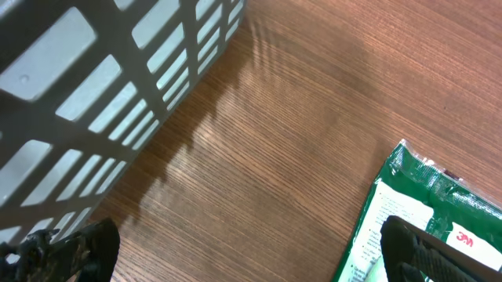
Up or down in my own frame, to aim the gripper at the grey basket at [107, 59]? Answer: up
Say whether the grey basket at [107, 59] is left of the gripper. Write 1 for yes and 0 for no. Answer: 1
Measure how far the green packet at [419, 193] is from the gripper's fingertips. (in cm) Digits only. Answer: 20.5
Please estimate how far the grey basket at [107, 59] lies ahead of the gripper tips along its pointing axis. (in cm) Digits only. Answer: 2.3
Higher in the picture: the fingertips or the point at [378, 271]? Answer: the fingertips
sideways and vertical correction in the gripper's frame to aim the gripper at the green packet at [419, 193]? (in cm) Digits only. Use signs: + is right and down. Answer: 15.3, 7.2
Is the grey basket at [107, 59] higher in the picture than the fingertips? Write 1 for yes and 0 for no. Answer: 1
